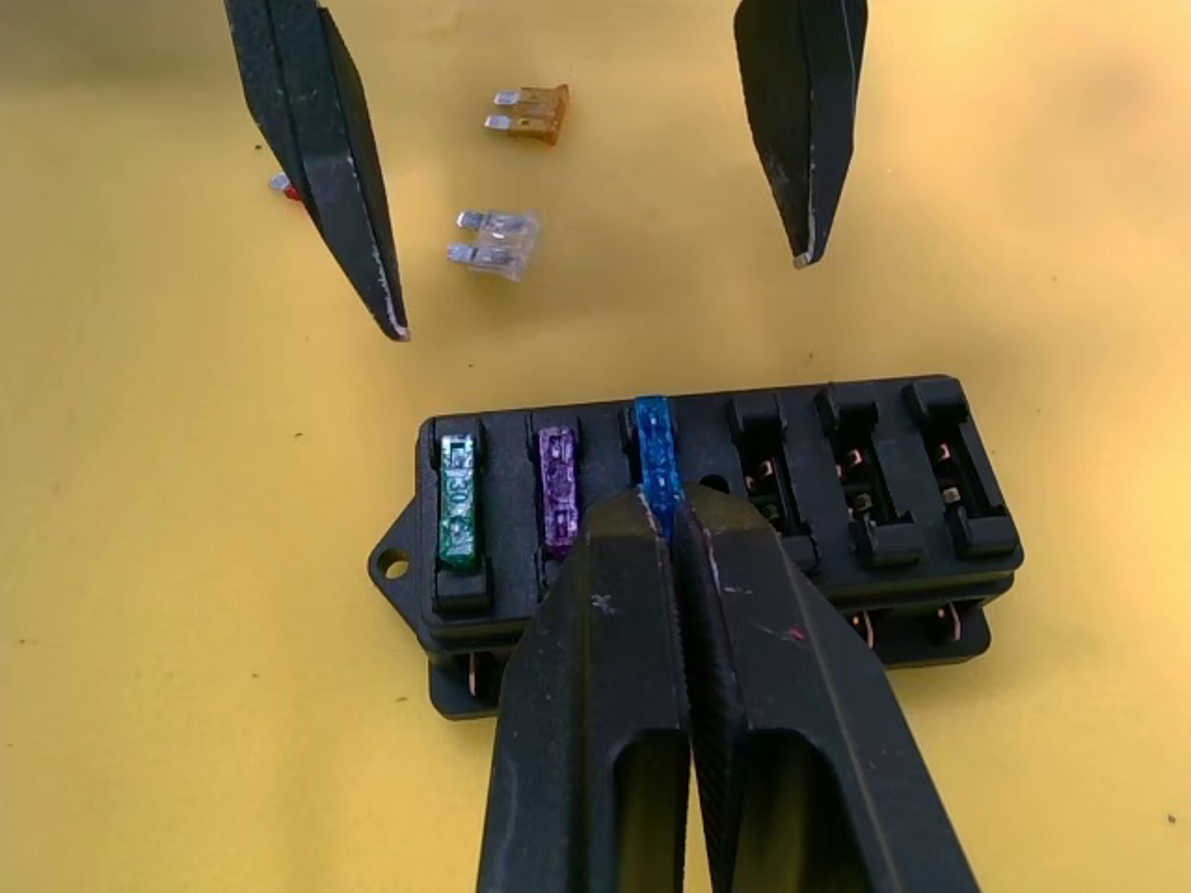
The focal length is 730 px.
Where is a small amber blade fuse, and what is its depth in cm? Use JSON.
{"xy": [531, 110], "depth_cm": 18.3}
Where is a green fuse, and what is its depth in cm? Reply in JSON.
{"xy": [456, 469], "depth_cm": 11.3}
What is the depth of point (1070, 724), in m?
0.123
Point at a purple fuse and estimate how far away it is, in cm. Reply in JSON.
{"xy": [555, 441], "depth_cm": 11.6}
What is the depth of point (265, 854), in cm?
11.1
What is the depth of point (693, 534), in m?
0.080
